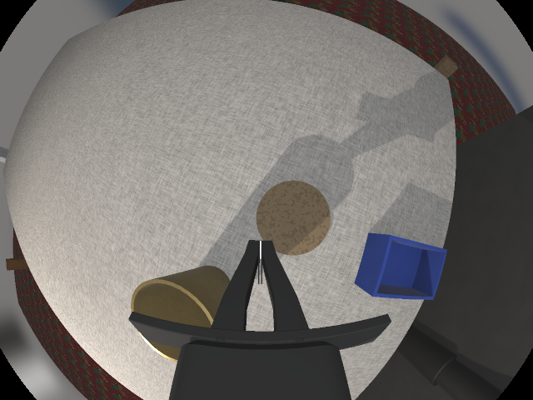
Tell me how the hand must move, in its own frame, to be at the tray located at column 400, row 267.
188 mm to the right, 76 mm down, 26 mm forward

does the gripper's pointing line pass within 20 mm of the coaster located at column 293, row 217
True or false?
False

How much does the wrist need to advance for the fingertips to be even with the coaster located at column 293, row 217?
Around 70 mm

